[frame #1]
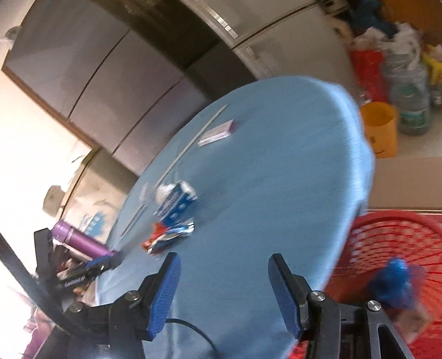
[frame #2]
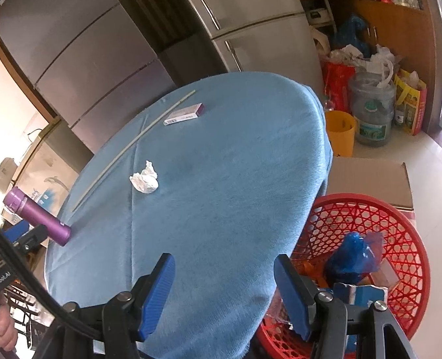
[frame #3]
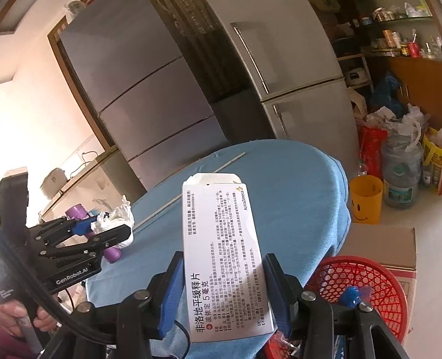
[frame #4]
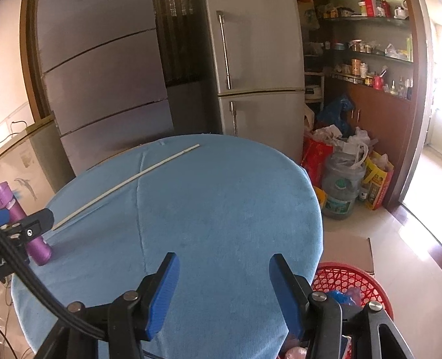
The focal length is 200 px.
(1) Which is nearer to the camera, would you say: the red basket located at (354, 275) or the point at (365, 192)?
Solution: the red basket located at (354, 275)
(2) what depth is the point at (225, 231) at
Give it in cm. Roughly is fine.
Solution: approx. 35 centimeters
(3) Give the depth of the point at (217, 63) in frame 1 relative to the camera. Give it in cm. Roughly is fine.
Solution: approx. 131 centimeters
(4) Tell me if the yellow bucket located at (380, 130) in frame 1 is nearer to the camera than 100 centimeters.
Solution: yes
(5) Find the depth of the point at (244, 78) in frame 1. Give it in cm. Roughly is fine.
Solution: approx. 139 centimeters
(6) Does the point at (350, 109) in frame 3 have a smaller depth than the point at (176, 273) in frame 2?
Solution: no
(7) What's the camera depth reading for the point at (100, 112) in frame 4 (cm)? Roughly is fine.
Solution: approx. 74 centimeters
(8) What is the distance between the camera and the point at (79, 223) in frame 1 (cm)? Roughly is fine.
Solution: approx. 134 centimeters
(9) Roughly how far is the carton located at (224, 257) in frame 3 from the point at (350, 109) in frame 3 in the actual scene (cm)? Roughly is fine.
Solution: approx. 117 centimeters
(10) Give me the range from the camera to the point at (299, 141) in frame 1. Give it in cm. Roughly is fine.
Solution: approx. 27 centimeters
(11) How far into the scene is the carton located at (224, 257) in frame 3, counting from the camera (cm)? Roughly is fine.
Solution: approx. 11 centimeters
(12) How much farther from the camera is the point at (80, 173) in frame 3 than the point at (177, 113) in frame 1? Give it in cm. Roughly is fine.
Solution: 25 centimeters
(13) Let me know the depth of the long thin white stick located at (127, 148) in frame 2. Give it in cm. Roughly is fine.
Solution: approx. 56 centimeters
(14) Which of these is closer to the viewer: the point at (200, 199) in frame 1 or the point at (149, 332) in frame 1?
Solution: the point at (149, 332) in frame 1
